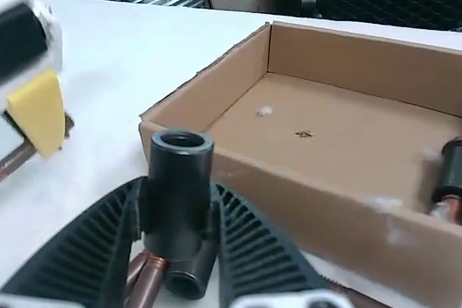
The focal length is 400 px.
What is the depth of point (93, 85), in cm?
34.7
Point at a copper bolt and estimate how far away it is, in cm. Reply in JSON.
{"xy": [146, 289], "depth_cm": 17.5}
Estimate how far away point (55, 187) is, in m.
0.24
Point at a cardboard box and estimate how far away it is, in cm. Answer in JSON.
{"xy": [335, 161], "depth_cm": 23.4}
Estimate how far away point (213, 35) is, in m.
0.42
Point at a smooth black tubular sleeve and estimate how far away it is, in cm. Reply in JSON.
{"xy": [179, 194], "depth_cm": 11.6}
